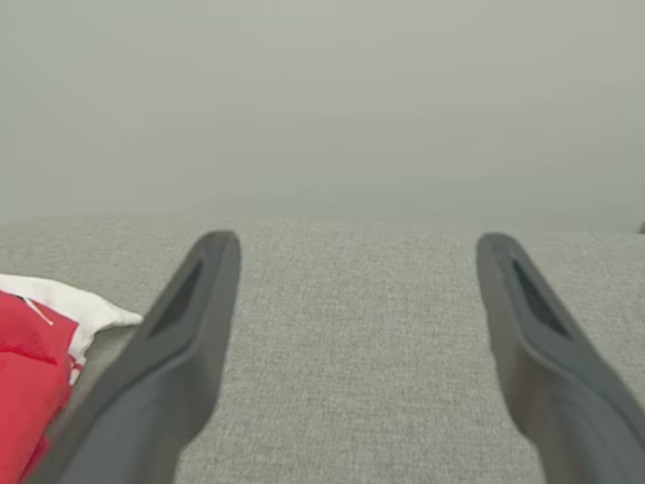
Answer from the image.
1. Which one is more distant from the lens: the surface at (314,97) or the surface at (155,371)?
the surface at (314,97)
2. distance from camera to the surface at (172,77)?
71.2 cm
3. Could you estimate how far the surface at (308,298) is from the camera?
35.1 cm
